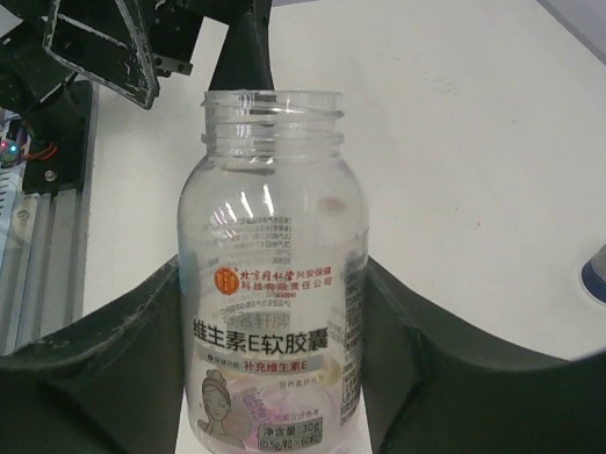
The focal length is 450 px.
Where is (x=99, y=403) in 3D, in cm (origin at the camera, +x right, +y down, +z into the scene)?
(-3.1, 2.7, 6.8)

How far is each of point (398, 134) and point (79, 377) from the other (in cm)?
54.1

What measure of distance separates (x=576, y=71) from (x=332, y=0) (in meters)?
0.386

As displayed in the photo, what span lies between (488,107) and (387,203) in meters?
0.217

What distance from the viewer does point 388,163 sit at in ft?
1.753

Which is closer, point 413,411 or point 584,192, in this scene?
point 413,411

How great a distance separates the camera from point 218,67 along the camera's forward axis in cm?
32.6

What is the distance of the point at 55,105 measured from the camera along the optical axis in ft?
1.668

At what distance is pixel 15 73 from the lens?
43.8cm

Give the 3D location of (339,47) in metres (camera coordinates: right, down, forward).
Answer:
(0.055, -0.270, 0.670)

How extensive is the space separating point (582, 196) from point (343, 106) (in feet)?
0.970

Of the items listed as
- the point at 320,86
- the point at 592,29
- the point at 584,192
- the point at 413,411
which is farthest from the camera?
the point at 592,29

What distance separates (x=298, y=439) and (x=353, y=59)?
61.8 centimetres

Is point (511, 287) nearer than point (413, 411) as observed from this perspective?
No

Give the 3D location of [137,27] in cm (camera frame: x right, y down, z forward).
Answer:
(-8.6, -10.3, 22.5)

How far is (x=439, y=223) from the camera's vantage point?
19.07 inches

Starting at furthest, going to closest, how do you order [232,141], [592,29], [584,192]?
1. [592,29]
2. [584,192]
3. [232,141]

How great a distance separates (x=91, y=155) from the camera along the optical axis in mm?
546

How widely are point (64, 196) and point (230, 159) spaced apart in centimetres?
48.1

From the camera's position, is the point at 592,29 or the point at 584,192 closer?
the point at 584,192

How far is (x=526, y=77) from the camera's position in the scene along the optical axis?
62.7 centimetres

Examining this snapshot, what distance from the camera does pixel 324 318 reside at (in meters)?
0.107

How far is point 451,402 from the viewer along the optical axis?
0.065 meters
